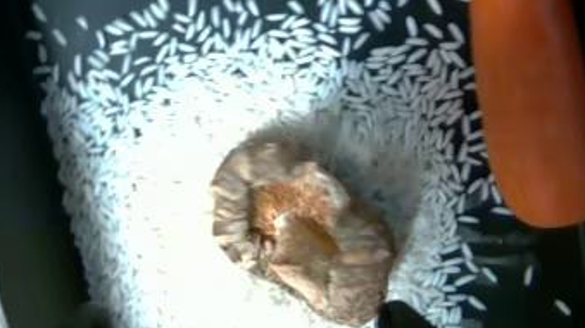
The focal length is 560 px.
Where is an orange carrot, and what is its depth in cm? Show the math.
Pixel: (534, 82)
Endpoints: (473, 30), (572, 9)
Apparent span = √((572 - 473)² + (30 - 9)²) = 101 px
Actual span ≈ 2.7 cm
Depth = focal length · actual span / apparent span = 560 · 2.7 / 101 = 15.0 cm
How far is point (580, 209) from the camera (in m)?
0.157
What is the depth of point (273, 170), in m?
0.165
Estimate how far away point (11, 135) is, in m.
0.179
